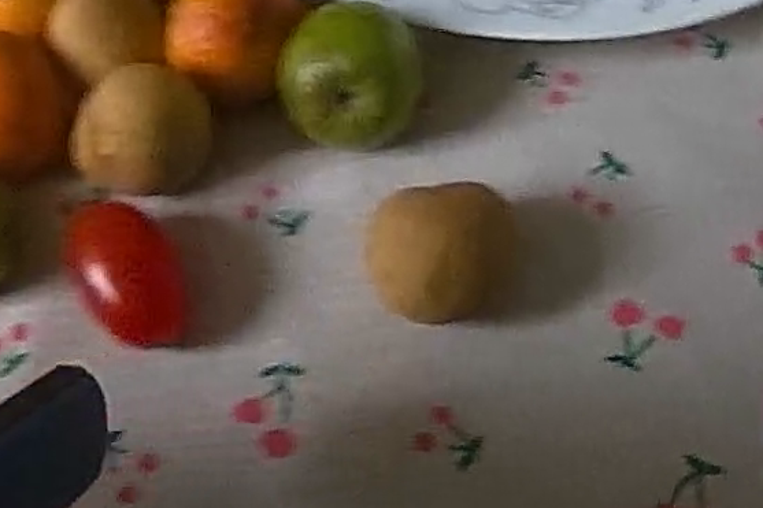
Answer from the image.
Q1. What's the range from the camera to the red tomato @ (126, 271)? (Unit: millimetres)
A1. Looks like 182 millimetres.

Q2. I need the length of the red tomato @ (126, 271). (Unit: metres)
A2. About 0.031 metres.

